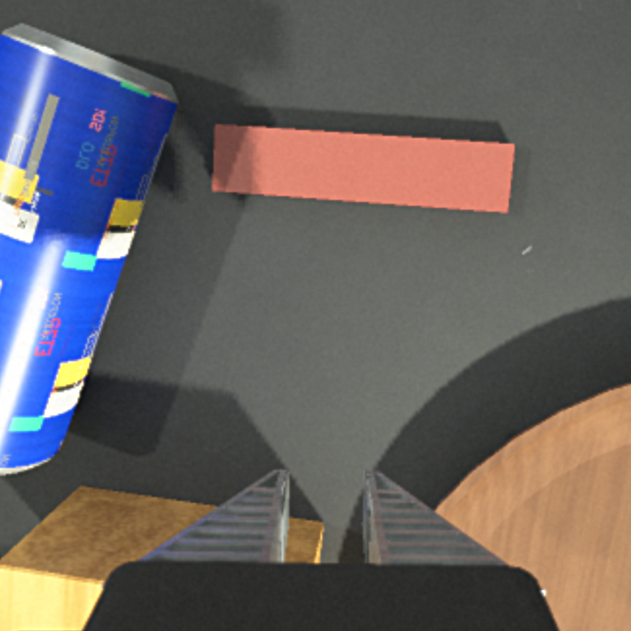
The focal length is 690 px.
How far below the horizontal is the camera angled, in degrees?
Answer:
77 deg
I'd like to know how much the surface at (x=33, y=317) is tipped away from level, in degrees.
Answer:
35 deg
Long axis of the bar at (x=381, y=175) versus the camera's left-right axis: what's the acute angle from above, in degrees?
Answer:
4 deg
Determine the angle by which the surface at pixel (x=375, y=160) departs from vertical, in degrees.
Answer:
90 deg
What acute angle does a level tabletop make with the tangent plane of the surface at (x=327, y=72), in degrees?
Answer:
0 deg
